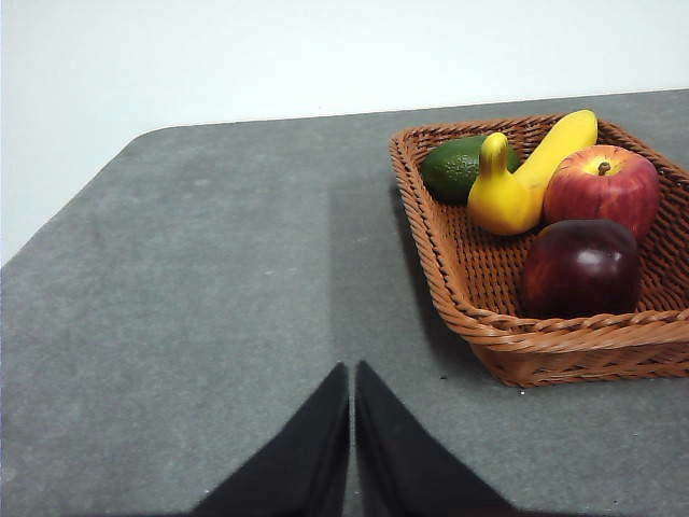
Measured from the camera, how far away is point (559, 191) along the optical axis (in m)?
0.327

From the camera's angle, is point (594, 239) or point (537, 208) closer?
point (594, 239)

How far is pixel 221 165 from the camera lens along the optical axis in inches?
22.60

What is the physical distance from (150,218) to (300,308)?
21.6 cm

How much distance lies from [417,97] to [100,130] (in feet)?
1.488

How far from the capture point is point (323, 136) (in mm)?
644

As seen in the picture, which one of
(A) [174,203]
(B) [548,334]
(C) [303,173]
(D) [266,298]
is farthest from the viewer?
(C) [303,173]

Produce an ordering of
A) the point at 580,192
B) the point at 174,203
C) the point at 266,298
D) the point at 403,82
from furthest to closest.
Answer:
1. the point at 403,82
2. the point at 174,203
3. the point at 266,298
4. the point at 580,192

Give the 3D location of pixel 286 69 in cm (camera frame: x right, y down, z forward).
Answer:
(-9.0, -25.9, 67.1)

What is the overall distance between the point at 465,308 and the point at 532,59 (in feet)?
1.902

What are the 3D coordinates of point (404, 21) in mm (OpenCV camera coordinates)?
(68, -313, 646)

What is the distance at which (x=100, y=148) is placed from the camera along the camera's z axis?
0.712m

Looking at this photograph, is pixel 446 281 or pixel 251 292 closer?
pixel 446 281

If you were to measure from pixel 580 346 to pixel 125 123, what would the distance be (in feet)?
2.234

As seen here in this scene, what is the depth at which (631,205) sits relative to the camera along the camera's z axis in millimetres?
303

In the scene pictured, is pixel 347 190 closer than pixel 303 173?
Yes

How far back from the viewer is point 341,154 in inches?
22.85

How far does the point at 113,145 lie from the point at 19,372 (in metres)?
0.493

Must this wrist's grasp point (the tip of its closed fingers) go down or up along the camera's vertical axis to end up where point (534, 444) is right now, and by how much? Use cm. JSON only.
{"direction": "down", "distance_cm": 5.9}

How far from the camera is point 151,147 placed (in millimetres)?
654

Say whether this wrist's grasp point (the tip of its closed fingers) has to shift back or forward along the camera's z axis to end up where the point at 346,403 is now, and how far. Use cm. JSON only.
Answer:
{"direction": "back", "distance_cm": 2.2}

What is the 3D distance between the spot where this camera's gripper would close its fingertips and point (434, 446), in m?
0.043

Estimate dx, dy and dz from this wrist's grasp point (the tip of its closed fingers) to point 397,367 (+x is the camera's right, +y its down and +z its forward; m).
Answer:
(0.025, 0.034, 0.161)

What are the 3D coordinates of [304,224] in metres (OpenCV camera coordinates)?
(-0.043, -0.031, 0.437)

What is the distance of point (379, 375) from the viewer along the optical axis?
28.0cm

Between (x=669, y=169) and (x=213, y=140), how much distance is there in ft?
1.716

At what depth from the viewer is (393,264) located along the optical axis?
1.228 ft
